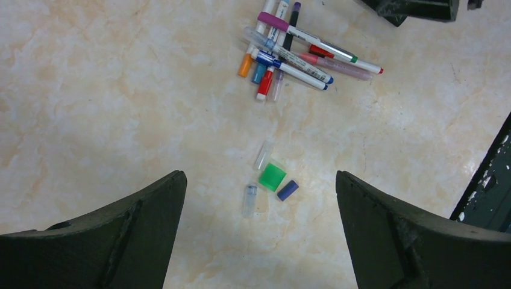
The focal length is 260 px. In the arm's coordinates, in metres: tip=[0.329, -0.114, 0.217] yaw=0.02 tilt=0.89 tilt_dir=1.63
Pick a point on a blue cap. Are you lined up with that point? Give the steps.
Blue cap: at (288, 189)
Where the gripper would land if lowered straight down: (265, 162)
Gap right in the image ≈ 0.030 m
Gap up in the image ≈ -0.037 m
Image right, in the arm's axes = (cos(yaw), sin(yaw)) = (cos(0.02), sin(0.02)) = (1.000, 0.020)
Image up, in the arm's axes = (-sin(yaw), cos(yaw)) = (-0.020, 1.000)
Move = gap right × image right + gap up × image up = 0.030 × (1.000, 0.020) + (-0.037) × (-0.020, 1.000) = (0.031, -0.036) m
Target = tip + move = (0.329, -0.114) + (0.031, -0.036) = (0.360, -0.150) m
Length of the move = √(0.031² + (-0.036)²) = 0.048 m
Lined up (within 0.02 m)? 0.048 ≥ 0.02, so no
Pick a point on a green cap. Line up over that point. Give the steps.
Green cap: at (272, 177)
Where the gripper would land if lowered straight down: (265, 162)
Gap right in the image ≈ 0.009 m
Gap up in the image ≈ -0.019 m
Image right, in the arm's axes = (cos(yaw), sin(yaw)) = (cos(0.02), sin(0.02)) = (1.000, 0.020)
Image up, in the arm's axes = (-sin(yaw), cos(yaw)) = (-0.020, 1.000)
Move = gap right × image right + gap up × image up = 0.009 × (1.000, 0.020) + (-0.019) × (-0.020, 1.000) = (0.009, -0.019) m
Target = tip + move = (0.329, -0.114) + (0.009, -0.019) = (0.338, -0.133) m
Length of the move = √(0.009² + (-0.019)²) = 0.021 m
Lined up already (within 0.02 m)? 0.021 ≥ 0.02, so no
